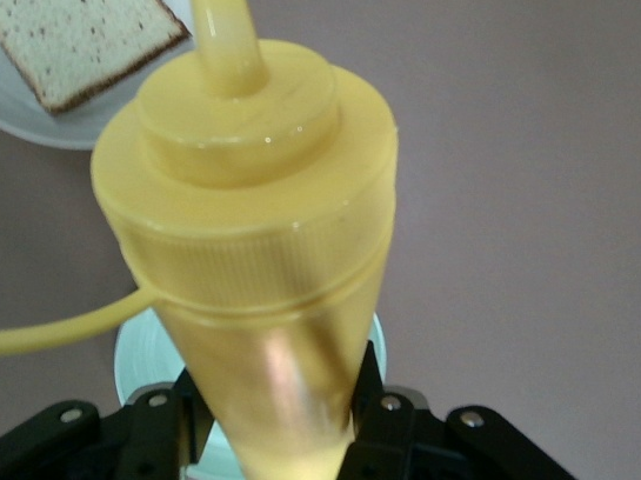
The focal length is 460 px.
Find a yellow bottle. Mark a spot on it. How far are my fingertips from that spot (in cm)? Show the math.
Where the fingertips would meet: pixel (289, 365), depth ≈ 16.4 cm
Yellow bottle: pixel (244, 171), depth ≈ 7.2 cm
Ahead = object depth - fingertip depth = 7.2 - 16.4 = -9.2 cm
Right of the fingertips ≈ -0.1 cm
Down from the fingertips ≈ -6.4 cm
Distance = √(ahead² + right² + down²) = √((-9.2)² + (-0.1)² + (-6.4)²) = 11.2 cm
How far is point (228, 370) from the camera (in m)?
0.099
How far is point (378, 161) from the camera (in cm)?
7.7
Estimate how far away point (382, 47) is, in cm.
33.5
